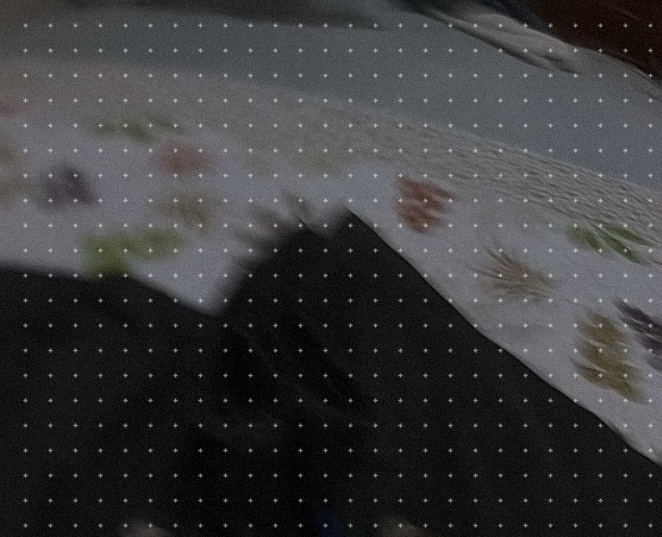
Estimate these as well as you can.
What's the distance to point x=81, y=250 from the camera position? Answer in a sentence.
The distance from the camera to point x=81, y=250 is 41.5 cm.
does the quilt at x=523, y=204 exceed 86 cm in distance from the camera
No
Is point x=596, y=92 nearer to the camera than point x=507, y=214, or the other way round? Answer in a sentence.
Measured from the camera, the closer of point x=507, y=214 and point x=596, y=92 is point x=507, y=214.
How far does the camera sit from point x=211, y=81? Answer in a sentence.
The range from the camera to point x=211, y=81 is 76.5 cm.
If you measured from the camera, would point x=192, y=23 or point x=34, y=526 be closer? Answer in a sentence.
For point x=192, y=23 versus point x=34, y=526, closer to the camera is point x=34, y=526.
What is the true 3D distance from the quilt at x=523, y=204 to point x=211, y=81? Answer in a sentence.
As the crow flies, the quilt at x=523, y=204 to point x=211, y=81 is 50.3 cm.
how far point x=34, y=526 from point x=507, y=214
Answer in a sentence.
The distance of point x=34, y=526 from point x=507, y=214 is about 53.5 cm.
